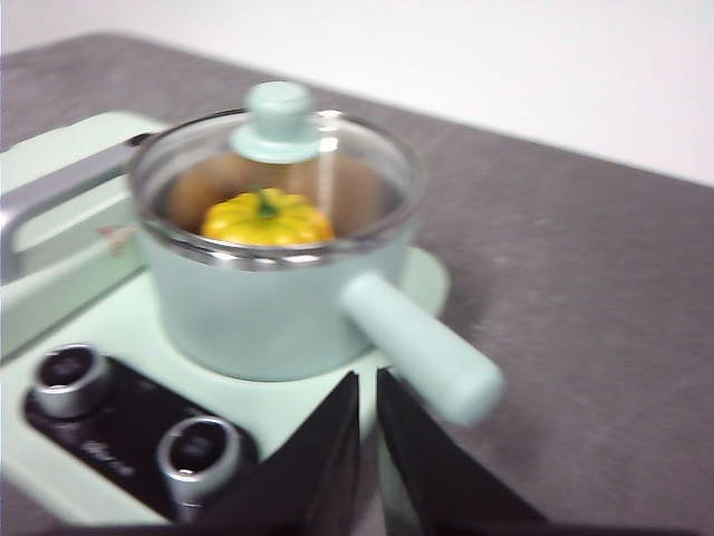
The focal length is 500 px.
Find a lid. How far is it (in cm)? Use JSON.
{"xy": [355, 175], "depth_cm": 32.4}
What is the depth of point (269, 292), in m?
0.234
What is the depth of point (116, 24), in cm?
94.2
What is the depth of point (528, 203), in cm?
55.7
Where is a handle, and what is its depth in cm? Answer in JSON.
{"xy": [447, 371], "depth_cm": 20.7}
